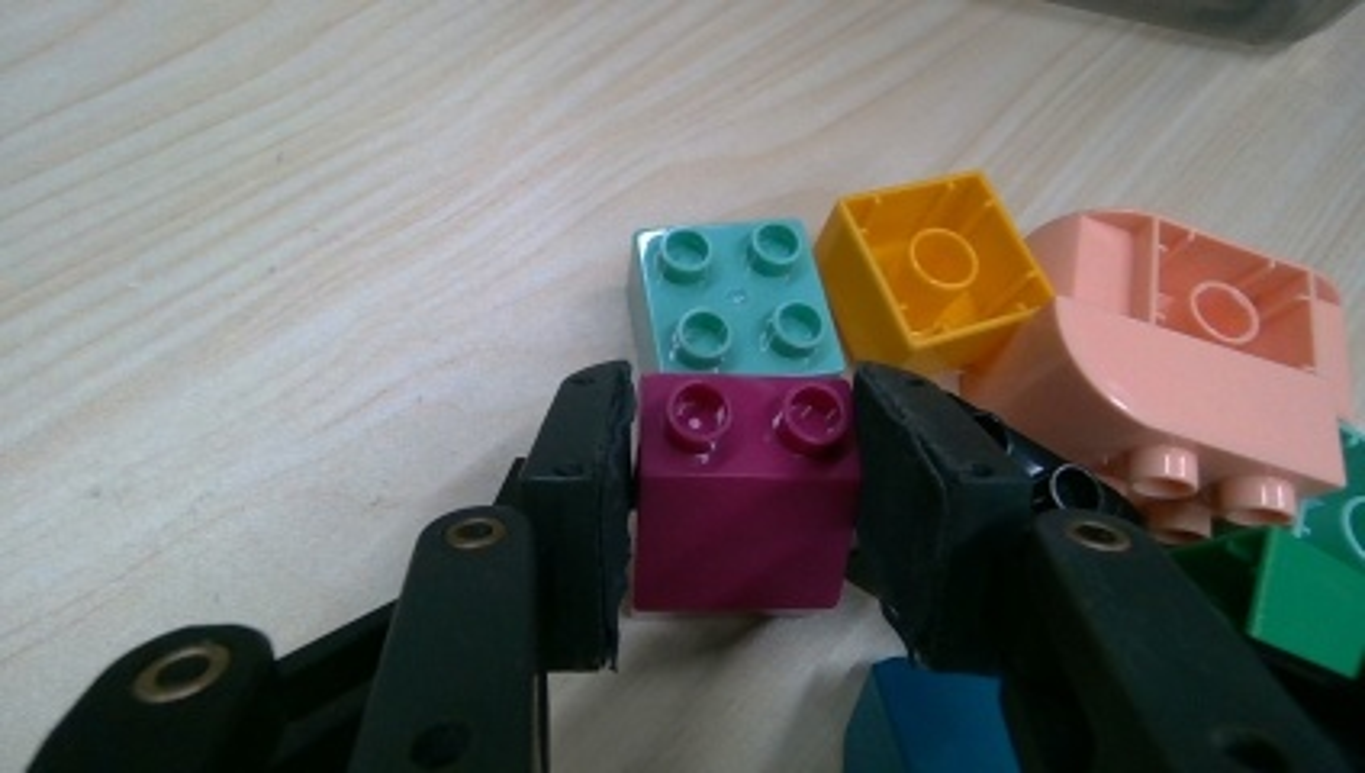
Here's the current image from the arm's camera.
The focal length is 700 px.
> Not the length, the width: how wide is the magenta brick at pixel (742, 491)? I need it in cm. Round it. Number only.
3
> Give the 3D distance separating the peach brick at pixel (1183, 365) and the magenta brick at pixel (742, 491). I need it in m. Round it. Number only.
0.08
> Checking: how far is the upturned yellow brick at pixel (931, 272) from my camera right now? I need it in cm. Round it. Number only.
13
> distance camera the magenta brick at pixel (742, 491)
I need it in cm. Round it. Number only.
8
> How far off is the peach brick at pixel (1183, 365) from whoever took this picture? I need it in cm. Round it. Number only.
11
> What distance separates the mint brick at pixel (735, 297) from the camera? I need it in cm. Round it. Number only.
12
